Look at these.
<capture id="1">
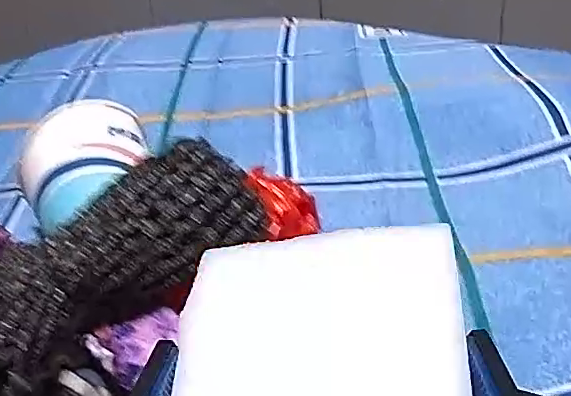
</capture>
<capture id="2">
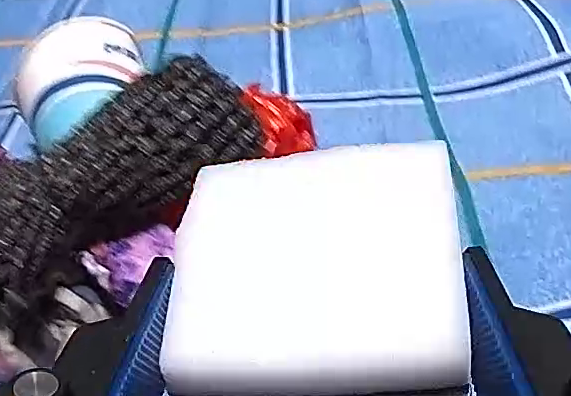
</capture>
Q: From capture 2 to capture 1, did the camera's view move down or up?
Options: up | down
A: up
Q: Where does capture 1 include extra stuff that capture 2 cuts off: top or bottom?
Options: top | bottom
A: top
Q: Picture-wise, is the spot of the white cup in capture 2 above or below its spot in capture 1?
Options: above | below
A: above
